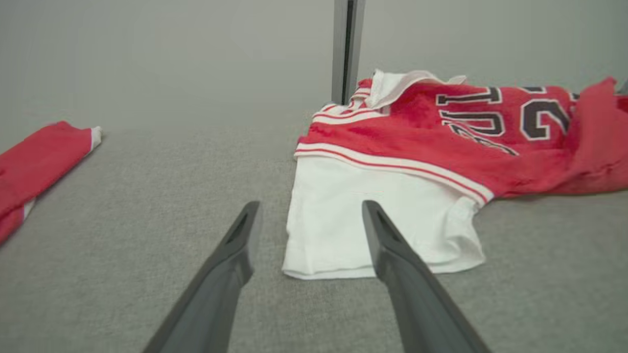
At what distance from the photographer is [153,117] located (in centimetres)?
60.7

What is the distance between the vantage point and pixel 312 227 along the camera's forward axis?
0.159 m

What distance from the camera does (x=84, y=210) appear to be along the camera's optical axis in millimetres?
190

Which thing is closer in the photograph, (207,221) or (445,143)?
(207,221)

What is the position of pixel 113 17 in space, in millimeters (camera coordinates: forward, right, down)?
(484, -387, -309)

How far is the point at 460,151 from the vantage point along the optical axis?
0.204 meters

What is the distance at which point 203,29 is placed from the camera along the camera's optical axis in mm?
528

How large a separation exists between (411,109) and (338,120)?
81mm

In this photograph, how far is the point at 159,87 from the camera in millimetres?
573

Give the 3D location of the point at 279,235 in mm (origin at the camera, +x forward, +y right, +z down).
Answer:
(163, -22, 39)

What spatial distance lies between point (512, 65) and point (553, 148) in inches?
25.90

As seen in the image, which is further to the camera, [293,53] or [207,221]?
[293,53]

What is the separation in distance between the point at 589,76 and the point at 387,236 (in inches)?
44.79

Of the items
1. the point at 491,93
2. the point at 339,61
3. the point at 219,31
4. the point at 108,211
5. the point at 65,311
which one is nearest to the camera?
the point at 65,311

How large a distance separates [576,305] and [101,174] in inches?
14.43

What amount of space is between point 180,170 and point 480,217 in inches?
9.72

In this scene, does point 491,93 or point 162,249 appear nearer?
point 162,249

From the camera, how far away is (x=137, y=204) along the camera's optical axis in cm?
19.2

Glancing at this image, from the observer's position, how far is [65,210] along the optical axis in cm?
19.2

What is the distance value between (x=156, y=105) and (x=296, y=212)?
1.926 ft

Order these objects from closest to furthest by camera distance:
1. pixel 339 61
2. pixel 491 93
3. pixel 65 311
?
1. pixel 65 311
2. pixel 491 93
3. pixel 339 61

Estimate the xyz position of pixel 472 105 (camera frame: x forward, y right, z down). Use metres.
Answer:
(0.242, 0.156, -0.070)

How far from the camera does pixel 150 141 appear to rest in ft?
0.937
